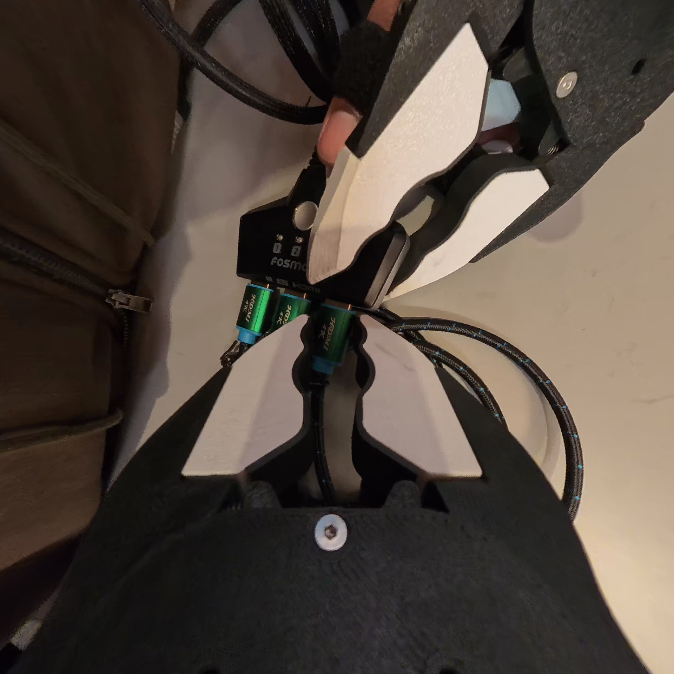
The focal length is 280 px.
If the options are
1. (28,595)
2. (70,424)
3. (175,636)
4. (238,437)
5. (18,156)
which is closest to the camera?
(175,636)

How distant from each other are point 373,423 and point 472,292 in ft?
0.40

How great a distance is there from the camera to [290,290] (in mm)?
148

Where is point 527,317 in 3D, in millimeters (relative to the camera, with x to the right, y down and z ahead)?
(107, -11, 159)

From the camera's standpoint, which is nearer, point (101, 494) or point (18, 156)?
point (18, 156)

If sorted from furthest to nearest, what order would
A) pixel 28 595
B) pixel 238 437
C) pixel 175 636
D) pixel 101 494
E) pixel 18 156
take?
pixel 101 494 > pixel 28 595 > pixel 18 156 > pixel 238 437 > pixel 175 636

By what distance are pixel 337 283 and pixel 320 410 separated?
0.07 metres

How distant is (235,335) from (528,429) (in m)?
0.18

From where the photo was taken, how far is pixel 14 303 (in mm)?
100

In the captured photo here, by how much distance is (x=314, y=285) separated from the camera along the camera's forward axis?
13.5 cm

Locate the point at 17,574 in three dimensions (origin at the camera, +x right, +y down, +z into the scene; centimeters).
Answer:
(-14.4, 10.7, 12.7)

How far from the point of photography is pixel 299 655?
0.04 m

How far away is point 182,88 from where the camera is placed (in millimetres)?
190

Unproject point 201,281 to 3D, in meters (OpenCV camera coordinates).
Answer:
(-0.087, -0.036, 0.182)

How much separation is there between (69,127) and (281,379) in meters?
0.14

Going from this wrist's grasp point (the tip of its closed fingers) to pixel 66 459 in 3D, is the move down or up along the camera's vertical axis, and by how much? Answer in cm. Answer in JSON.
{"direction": "down", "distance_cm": 6.4}

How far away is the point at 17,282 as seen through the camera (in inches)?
3.98

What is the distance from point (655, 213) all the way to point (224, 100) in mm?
265

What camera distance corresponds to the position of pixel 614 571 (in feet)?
0.48

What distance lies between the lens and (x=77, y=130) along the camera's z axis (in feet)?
0.39

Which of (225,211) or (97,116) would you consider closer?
(97,116)

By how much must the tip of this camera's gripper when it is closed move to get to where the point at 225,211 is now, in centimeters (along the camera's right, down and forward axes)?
(-7.1, -7.3, 3.8)

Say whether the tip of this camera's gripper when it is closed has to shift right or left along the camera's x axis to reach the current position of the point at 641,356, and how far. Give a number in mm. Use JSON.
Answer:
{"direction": "right", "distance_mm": 163}

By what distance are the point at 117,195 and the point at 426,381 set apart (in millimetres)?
177

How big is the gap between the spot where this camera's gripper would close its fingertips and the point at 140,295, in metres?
0.14

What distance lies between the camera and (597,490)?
0.15 metres
